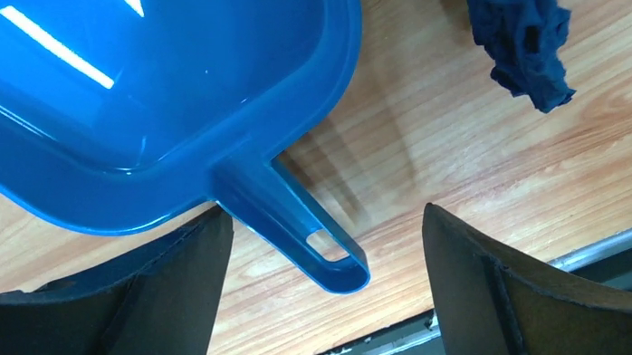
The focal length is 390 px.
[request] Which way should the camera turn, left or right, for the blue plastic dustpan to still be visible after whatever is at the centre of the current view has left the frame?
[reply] left
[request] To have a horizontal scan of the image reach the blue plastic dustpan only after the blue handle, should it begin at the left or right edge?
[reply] right
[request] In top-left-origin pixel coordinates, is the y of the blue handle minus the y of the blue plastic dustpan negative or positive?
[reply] positive
